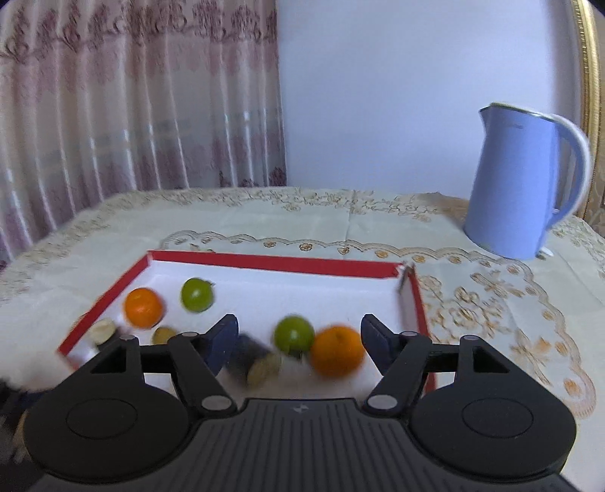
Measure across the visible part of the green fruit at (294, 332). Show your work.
Actual span: about 3.4 cm
Edges: (284, 353), (303, 317)
Span in the image = sqrt((303 - 284)^2 + (353 - 317)^2) = 41 px
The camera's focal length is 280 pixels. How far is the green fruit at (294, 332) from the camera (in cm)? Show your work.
Distance from the camera = focal length * actual span / span in the image = 280 * 3.4 / 41 = 23.2 cm
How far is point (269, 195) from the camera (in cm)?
57.1
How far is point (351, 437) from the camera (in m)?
0.045
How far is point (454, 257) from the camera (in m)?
0.349
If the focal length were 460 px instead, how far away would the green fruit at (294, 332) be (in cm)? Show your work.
Distance from the camera = focal length * actual span / span in the image = 460 * 3.4 / 41 = 38.1 cm
